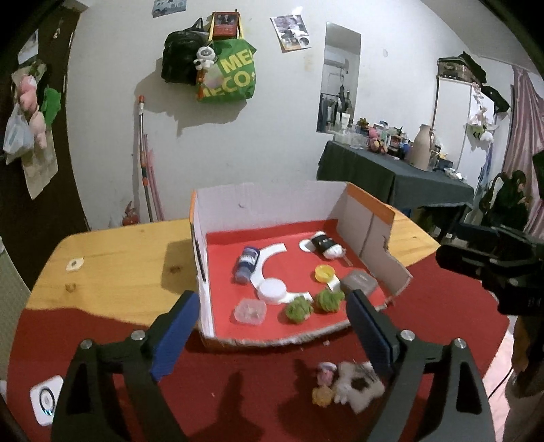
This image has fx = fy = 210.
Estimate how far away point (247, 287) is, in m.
0.30
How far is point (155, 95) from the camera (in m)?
1.02
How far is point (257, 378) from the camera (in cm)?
19.2
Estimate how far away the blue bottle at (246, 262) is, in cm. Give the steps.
Physical size ~ 6.2 cm
Edges: (240, 283), (252, 246)
Size in pixels = sqrt((252 - 240)**2 + (283 - 246)**2) = 39 px
Distance from the camera = focal length * physical size / size in pixels = 210 * 6.2 / 39 = 33.4 cm
